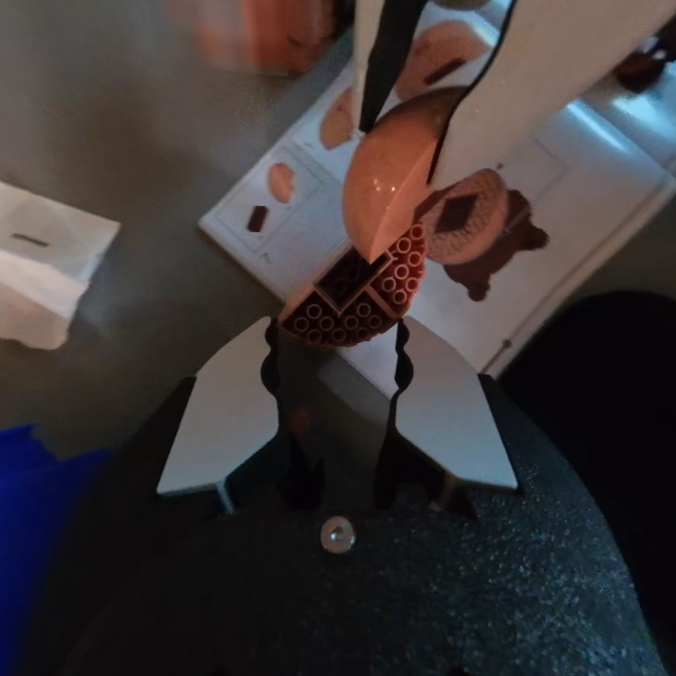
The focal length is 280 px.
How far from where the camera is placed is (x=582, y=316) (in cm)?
14.6

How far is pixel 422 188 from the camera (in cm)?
9.5

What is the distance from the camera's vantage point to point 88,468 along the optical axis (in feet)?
0.410

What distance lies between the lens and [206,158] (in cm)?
15.8

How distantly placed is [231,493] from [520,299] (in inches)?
6.37

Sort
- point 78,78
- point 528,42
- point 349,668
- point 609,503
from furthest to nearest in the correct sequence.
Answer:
point 78,78, point 609,503, point 528,42, point 349,668

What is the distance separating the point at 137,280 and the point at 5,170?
97mm

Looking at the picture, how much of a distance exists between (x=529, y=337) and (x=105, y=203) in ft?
0.793

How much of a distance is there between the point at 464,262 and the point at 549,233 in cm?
4.8

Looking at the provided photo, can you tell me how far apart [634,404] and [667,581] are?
8.2cm

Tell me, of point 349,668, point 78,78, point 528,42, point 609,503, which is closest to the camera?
point 349,668

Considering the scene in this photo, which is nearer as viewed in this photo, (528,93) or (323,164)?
(528,93)

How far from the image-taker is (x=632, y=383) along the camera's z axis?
0.454ft

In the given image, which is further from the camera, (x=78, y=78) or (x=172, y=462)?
(x=78, y=78)

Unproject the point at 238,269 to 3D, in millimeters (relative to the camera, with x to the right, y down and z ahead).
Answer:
(-54, -37, 155)

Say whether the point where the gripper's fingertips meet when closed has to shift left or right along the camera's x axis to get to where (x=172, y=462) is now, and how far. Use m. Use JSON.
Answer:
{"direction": "left", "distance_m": 0.039}

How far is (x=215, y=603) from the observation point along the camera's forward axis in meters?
0.042

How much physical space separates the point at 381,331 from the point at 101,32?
0.233 meters

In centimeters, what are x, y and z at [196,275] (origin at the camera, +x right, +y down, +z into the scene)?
(-7.7, -3.4, 15.4)

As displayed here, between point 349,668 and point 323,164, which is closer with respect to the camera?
point 349,668

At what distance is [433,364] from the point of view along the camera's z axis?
94mm

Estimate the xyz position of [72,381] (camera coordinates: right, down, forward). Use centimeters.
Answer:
(-14.1, 2.3, 15.0)

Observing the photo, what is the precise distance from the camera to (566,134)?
152mm

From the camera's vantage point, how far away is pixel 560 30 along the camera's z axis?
58 millimetres

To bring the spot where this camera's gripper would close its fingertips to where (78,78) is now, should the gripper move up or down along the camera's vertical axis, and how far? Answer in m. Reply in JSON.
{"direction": "up", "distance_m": 0.137}

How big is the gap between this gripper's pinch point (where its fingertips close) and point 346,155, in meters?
0.094

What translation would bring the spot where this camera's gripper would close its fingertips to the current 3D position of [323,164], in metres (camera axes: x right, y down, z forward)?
(-0.008, -0.088, 0.014)
